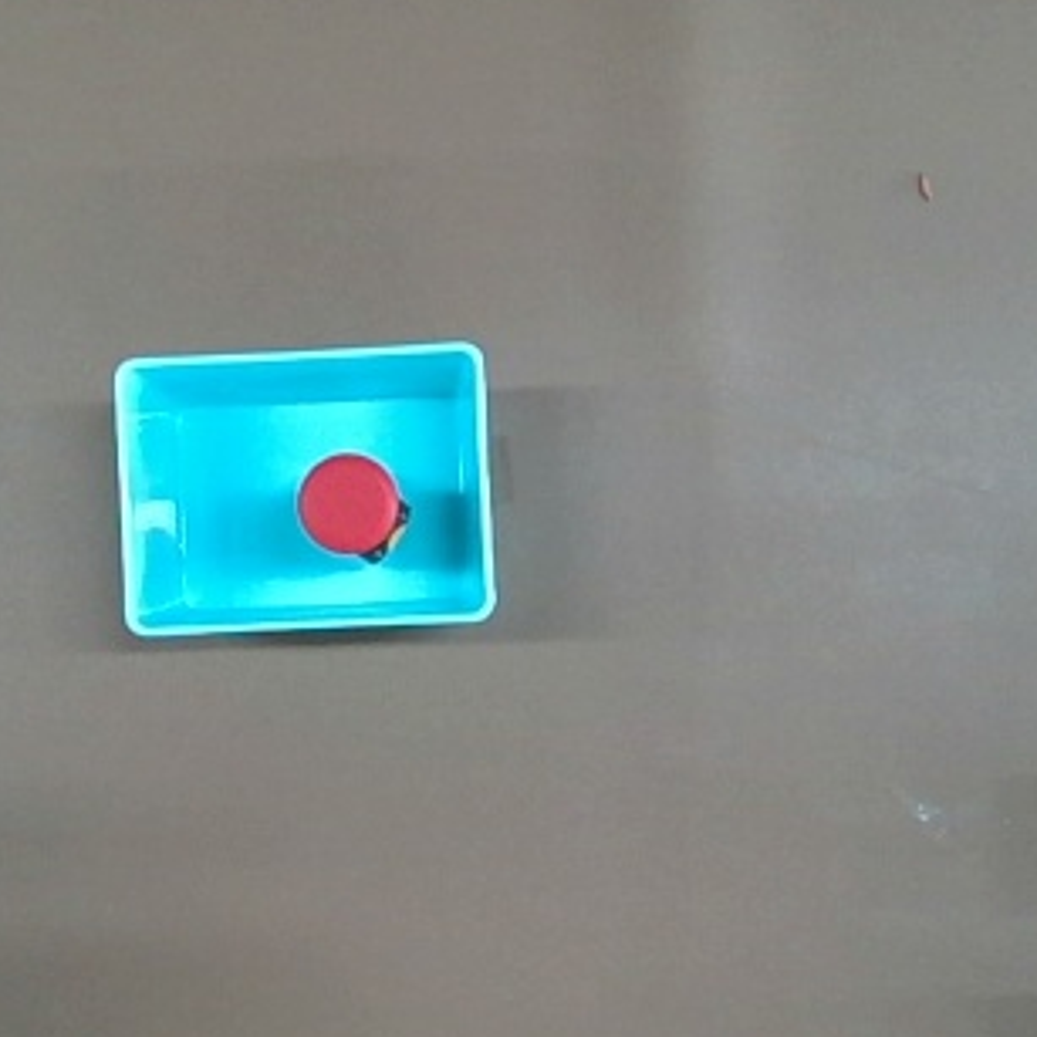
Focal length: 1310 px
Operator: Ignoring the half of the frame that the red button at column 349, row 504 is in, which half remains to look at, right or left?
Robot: right
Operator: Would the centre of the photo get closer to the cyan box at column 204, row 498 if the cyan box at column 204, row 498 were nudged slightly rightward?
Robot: yes
